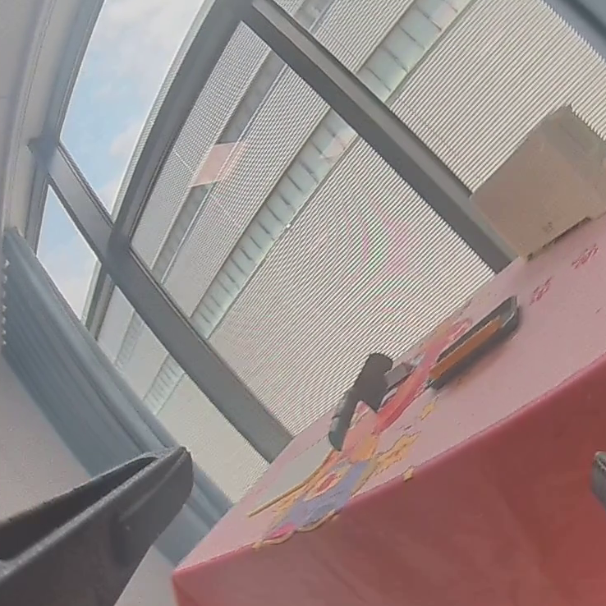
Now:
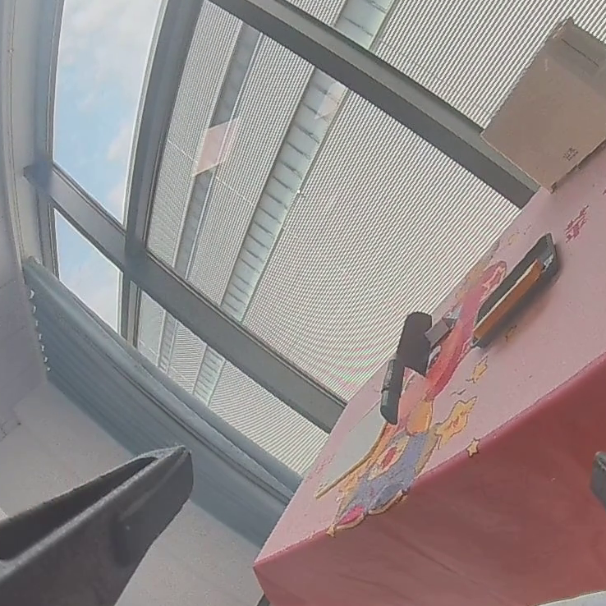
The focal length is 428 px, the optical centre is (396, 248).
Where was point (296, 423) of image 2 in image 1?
[239, 448]
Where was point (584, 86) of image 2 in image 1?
[570, 168]
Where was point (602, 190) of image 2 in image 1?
[570, 263]
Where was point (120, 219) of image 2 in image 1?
[110, 212]
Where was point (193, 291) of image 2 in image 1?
[166, 298]
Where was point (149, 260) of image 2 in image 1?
[130, 258]
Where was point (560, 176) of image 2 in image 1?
[536, 247]
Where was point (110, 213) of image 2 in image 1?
[102, 204]
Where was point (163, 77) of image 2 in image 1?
[186, 85]
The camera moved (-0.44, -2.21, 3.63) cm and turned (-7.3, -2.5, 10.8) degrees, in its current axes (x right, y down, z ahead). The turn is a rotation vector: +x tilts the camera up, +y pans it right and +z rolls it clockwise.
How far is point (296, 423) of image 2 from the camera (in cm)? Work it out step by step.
Match in image 1: (239, 448)
Lens distortion: too large to triangulate
Depth by eye ≈ 204.1 cm
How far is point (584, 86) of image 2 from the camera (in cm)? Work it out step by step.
Match in image 1: (570, 168)
Lens distortion: too large to triangulate
Depth by eye ≈ 51.7 cm
